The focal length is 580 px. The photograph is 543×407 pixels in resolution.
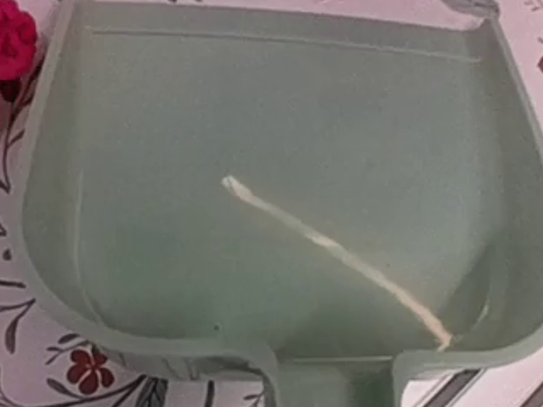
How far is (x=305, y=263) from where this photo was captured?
0.505 ft

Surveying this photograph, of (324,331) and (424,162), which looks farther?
(424,162)

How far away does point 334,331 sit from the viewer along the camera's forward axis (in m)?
0.146

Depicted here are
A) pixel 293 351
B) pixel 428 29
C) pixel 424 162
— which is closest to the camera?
pixel 293 351

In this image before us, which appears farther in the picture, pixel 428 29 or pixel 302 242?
pixel 428 29

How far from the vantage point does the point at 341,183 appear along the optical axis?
0.542 feet

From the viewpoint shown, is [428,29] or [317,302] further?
[428,29]

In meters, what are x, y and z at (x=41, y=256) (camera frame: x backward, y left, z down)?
(-0.122, 0.051, 0.011)

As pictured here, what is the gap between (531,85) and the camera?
0.649 feet

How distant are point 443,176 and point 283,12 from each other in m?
0.076

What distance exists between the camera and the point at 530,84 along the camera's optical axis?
0.198 metres

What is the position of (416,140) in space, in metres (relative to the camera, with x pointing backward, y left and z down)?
(-0.173, -0.044, -0.020)

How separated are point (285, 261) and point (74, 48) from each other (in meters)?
0.091

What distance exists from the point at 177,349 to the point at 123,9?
4.96 inches

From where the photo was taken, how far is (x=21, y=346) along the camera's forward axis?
0.170 metres

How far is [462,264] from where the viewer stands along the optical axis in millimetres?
157

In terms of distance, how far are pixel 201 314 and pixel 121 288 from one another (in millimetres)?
22

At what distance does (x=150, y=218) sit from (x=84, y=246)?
19mm

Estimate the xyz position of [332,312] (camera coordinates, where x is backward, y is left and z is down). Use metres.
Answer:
(-0.149, -0.016, 0.028)

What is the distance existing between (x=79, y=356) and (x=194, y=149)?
7.4 cm

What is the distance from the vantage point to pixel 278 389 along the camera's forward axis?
104 mm

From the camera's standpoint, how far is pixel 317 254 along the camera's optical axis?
6.11 inches

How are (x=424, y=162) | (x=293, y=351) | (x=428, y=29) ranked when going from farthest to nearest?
(x=428, y=29) → (x=424, y=162) → (x=293, y=351)
